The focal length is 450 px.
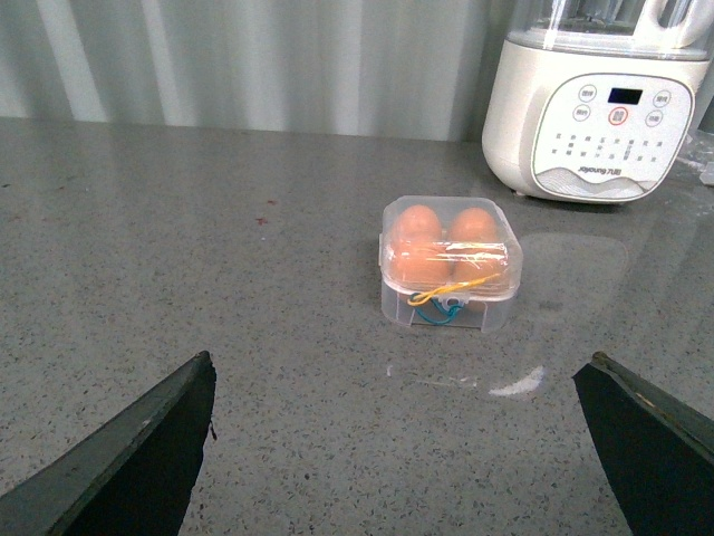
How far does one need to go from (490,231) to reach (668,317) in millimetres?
169

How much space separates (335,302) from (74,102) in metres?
0.650

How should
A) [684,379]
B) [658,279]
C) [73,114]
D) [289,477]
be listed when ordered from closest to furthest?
[289,477] < [684,379] < [658,279] < [73,114]

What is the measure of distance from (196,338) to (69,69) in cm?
62.9

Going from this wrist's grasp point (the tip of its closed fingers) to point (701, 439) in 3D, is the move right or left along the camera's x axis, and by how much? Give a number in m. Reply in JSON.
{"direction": "right", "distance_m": 0.047}

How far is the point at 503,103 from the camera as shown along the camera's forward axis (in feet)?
1.672

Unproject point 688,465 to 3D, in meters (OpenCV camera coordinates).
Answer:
(0.054, 0.031, 0.072)

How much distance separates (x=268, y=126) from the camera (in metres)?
0.737

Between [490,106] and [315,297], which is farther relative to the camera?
[490,106]

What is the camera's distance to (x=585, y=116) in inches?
17.78

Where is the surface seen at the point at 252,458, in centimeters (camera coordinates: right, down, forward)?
(-5.4, 9.5, 22.9)

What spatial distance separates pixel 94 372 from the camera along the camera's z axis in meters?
0.272

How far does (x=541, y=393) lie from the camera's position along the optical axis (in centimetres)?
27.8

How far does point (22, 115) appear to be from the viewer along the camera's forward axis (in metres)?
0.729

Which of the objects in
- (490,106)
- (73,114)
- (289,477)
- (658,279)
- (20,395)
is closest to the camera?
(289,477)

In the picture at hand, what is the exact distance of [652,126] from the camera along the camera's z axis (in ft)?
1.480

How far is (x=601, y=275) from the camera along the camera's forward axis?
0.404 m

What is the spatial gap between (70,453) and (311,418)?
0.634 ft

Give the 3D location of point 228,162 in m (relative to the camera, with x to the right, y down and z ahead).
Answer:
(-0.175, -0.153, 0.607)

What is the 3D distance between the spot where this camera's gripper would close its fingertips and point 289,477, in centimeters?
15.1

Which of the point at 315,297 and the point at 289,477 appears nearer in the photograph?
the point at 289,477

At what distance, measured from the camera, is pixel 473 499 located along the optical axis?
217 mm

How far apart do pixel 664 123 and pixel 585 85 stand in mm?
95

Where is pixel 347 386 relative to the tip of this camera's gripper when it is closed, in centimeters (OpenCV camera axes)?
(-1.4, 4.7, 17.2)

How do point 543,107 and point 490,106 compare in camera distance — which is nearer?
point 543,107

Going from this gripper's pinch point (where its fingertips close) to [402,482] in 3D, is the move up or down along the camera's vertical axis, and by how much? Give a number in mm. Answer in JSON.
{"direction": "down", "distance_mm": 83}

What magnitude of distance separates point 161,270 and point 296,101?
17.56 inches
